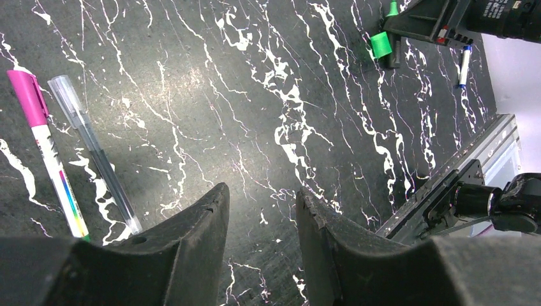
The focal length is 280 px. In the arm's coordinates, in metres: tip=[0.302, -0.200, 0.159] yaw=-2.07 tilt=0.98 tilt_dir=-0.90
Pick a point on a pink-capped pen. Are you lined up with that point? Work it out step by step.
Pink-capped pen: at (23, 80)
Spot straight below the gripper: (189, 172)
Offset right in the picture ≈ -0.125 m
Offset up in the picture ≈ 0.072 m
Picture right, in the arm's axes = (cos(yaw), sin(yaw)) = (cos(-2.07), sin(-2.07)) = (-0.479, -0.878)
Picture up, in the arm's axes = (-sin(yaw), cos(yaw)) = (0.878, -0.479)
Move = offset right × picture right + offset up × picture up = -0.125 × (-0.479, -0.878) + 0.072 × (0.878, -0.479) = (0.123, 0.075) m
New position = tip + move = (0.302, -0.200) + (0.123, 0.075) = (0.425, -0.125) m
Distance to move = √(0.123² + 0.075²) = 0.144 m
Lined up (within 0.02 m)? 0.144 ≥ 0.02, so no
